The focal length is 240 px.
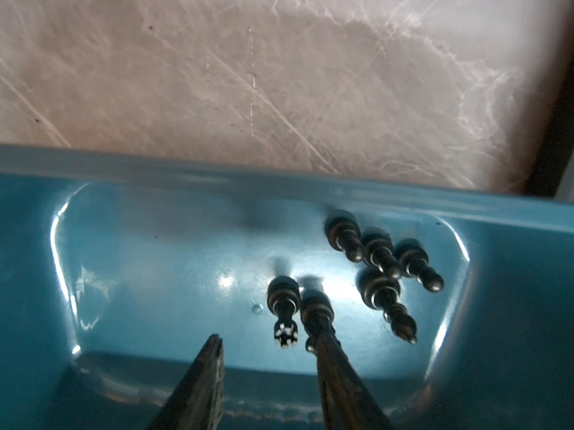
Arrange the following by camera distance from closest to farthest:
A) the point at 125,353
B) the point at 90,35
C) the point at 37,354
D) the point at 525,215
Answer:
the point at 525,215
the point at 90,35
the point at 37,354
the point at 125,353

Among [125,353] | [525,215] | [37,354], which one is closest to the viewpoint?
[525,215]

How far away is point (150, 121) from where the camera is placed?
10.8 centimetres

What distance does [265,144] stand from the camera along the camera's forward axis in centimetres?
11.3

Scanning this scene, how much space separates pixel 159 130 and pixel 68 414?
157 mm

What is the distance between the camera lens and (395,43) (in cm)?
10.4

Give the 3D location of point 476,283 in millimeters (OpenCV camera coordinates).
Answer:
(93, 31, 127)

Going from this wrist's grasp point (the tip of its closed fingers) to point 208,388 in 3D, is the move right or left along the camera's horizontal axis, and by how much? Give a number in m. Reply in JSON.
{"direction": "left", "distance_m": 0.017}

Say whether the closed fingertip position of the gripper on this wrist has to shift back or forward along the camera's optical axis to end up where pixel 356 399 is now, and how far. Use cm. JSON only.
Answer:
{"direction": "back", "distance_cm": 3.0}

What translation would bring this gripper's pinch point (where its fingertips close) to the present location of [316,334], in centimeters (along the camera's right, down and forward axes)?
(2.1, 0.4, 2.4)

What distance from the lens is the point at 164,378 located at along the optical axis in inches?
5.80

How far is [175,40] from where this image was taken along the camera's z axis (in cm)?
9.9

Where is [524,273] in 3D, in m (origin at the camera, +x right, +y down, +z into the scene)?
(0.094, 0.022, 0.104)

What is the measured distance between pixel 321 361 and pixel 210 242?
0.072m

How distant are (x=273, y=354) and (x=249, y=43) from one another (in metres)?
0.153

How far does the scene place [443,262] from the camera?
0.422 feet

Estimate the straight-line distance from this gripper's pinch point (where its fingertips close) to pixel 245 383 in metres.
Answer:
0.078

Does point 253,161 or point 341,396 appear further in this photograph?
point 253,161

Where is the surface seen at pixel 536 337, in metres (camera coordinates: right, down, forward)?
(0.099, 0.046, 0.105)

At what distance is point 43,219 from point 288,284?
126 mm

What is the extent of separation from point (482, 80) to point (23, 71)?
0.203 metres

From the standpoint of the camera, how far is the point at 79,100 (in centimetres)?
10.3

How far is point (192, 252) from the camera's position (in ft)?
0.406

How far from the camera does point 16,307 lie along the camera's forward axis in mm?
106

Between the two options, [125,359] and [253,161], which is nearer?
[253,161]

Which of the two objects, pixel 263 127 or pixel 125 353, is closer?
pixel 263 127

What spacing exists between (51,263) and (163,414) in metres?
0.113
